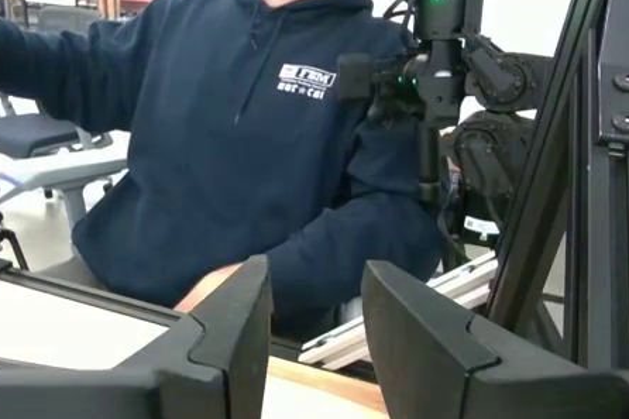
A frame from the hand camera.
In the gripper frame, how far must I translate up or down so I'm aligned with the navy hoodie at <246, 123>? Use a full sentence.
The up/down move of the end effector in its own frame that lines it up with the navy hoodie at <246, 123> is 4.5 cm down.

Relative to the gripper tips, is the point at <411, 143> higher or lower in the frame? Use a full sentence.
In the frame, the point at <411, 143> appears higher than the gripper tips.

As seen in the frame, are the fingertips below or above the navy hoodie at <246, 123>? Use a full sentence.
In the frame, the fingertips are below the navy hoodie at <246, 123>.

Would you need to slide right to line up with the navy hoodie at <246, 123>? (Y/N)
N

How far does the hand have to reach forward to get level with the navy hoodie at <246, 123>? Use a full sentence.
Measured along the approach axis, the fingertips are short of the navy hoodie at <246, 123> by 42.6 cm.

